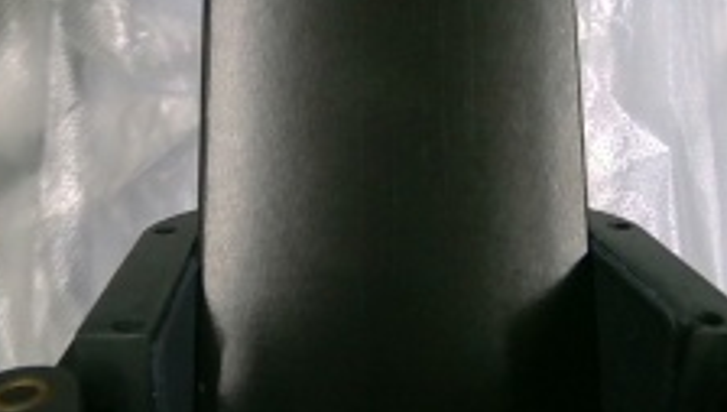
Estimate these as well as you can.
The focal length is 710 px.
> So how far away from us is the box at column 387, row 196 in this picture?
8.9 centimetres.
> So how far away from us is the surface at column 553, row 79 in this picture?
9.4 centimetres.
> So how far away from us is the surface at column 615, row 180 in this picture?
17.3 centimetres.
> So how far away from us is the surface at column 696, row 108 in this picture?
17.3 centimetres.
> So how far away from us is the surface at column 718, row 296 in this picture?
7.5 centimetres.
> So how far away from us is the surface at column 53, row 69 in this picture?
15.4 centimetres.
